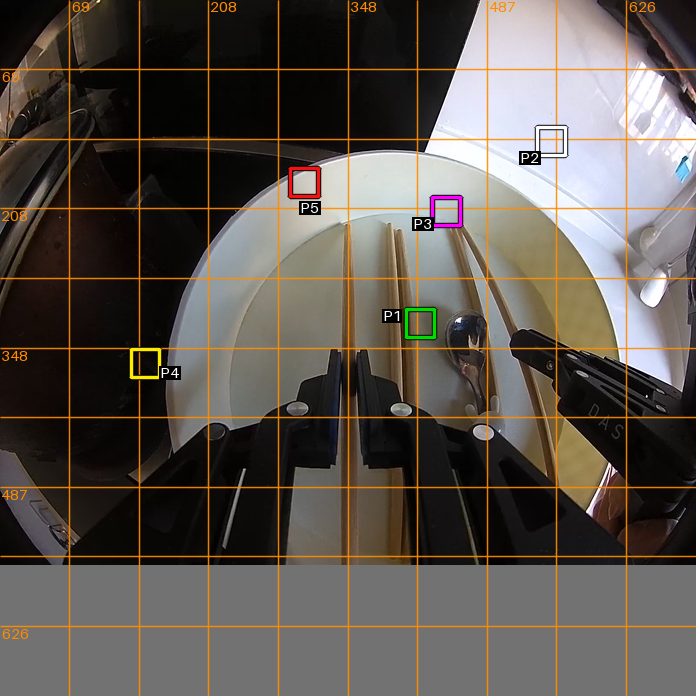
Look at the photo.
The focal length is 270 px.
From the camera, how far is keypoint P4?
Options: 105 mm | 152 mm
105 mm
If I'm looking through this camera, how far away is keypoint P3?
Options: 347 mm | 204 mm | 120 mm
204 mm
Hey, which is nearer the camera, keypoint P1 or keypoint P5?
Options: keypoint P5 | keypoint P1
keypoint P5
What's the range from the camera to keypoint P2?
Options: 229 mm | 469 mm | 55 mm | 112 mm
229 mm
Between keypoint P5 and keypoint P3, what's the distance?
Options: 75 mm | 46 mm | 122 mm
122 mm
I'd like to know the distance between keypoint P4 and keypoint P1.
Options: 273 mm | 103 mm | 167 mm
167 mm
